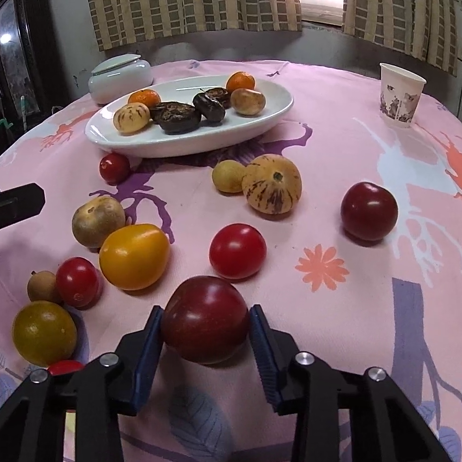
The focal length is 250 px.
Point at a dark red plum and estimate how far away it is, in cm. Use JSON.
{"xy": [205, 319], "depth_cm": 9.8}
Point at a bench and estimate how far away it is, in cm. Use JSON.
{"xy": [353, 337], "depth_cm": 11.0}
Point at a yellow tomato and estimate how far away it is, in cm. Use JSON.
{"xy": [134, 256], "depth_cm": 12.9}
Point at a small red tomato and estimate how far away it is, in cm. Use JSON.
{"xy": [78, 281], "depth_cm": 13.2}
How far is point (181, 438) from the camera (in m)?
0.092
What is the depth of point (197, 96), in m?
0.238
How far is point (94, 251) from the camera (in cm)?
17.3
